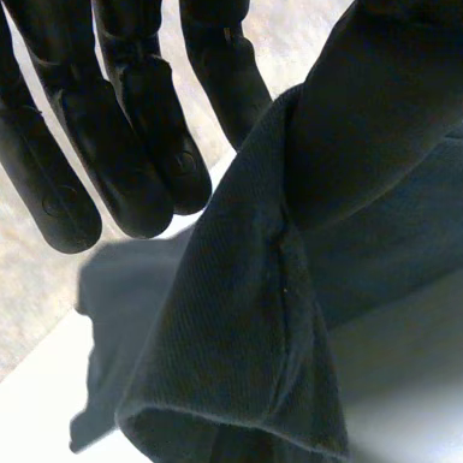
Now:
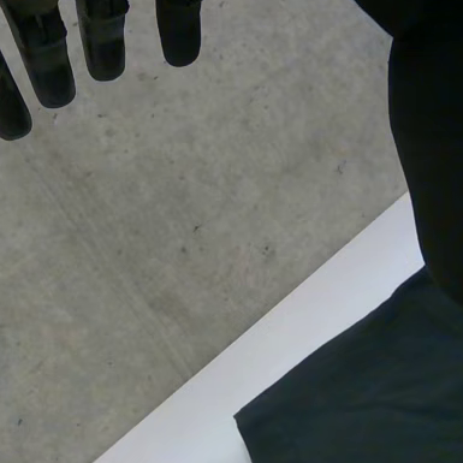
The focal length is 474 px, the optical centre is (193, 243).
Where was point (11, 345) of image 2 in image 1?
out of view
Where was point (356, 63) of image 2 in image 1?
out of view
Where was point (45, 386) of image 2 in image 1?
out of view
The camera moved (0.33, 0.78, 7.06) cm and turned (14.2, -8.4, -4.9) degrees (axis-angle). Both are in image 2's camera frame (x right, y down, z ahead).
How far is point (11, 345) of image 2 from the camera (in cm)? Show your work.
Match in image 1: out of view, so can't triangulate
Estimated depth ≈ 59.9 cm
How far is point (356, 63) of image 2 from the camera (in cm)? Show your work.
Match in image 1: out of view, so can't triangulate
Estimated depth ≈ 85.0 cm
